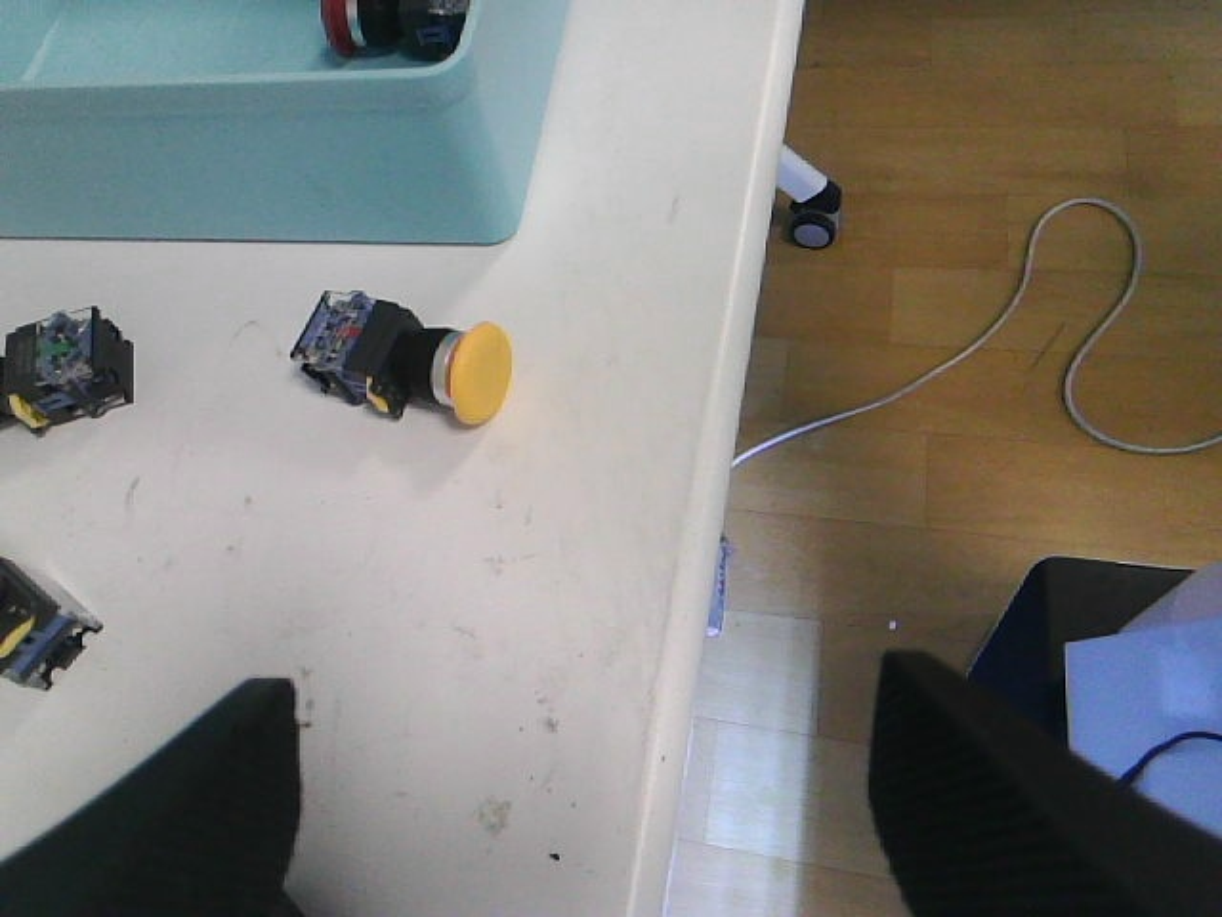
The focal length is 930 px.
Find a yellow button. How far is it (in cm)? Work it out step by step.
Location: (482, 362)
Opposite edges: (479, 325), (479, 423)
Span in pixels = 423 - 325 = 98 px
True span ≈ 3.6 cm
Depth = focal length · true span / span in pixels = 930 · 3.6 / 98 = 34.2 cm
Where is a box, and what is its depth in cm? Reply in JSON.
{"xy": [159, 119], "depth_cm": 33.9}
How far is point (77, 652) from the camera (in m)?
0.335
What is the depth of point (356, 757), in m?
0.303
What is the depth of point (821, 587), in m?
1.044
